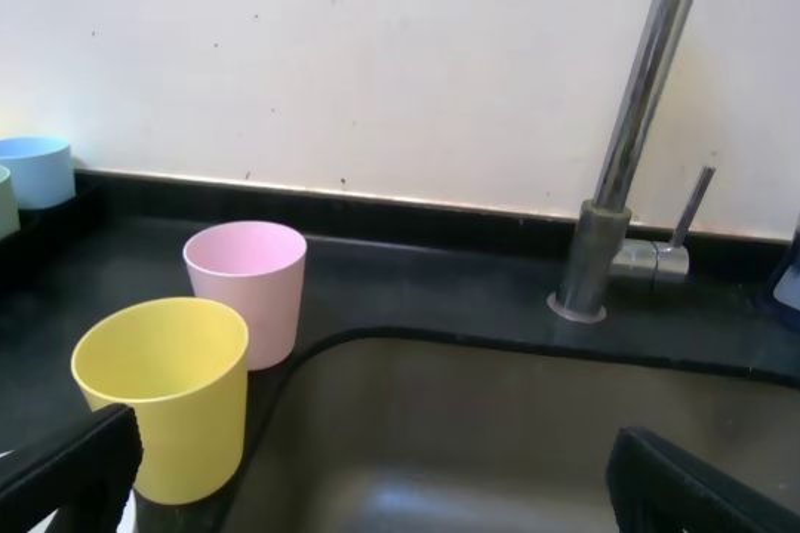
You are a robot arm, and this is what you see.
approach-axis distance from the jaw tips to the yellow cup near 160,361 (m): 0.139
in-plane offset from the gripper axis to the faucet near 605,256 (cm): 17.7 right, then 9.5 down
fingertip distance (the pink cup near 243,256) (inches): 10.5
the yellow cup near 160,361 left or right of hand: left
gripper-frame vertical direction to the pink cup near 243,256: down
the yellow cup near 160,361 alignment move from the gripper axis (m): 0.120 left, then 0.094 down
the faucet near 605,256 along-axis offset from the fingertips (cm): 27.5
